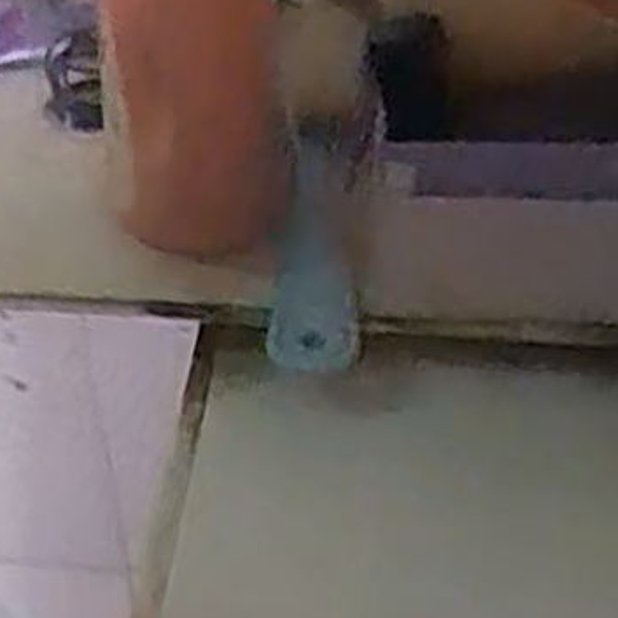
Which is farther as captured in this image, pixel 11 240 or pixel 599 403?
pixel 11 240

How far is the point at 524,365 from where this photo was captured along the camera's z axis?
1.570 ft

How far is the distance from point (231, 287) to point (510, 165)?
0.370 feet

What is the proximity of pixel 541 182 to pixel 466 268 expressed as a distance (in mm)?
43

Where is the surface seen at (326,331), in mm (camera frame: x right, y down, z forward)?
(6, 8, 472)

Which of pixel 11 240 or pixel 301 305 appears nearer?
pixel 301 305

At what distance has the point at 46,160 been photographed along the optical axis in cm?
56.7

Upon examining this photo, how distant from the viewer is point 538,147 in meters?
0.428

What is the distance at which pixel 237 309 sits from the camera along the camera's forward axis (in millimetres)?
480

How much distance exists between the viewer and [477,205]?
447 mm

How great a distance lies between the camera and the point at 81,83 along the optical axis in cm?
59.1

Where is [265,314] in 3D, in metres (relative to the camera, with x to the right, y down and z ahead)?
(-0.016, 0.002, 0.479)

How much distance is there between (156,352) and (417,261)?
0.101m

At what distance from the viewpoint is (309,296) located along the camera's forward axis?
1.550ft

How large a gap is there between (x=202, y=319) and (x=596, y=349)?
13.8 cm

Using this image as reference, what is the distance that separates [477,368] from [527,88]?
103 millimetres

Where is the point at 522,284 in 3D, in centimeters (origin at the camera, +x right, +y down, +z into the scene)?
(7.2, -0.9, 46.4)

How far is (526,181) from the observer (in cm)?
43.7

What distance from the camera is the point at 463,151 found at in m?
0.432

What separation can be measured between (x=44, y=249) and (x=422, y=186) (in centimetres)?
16.2
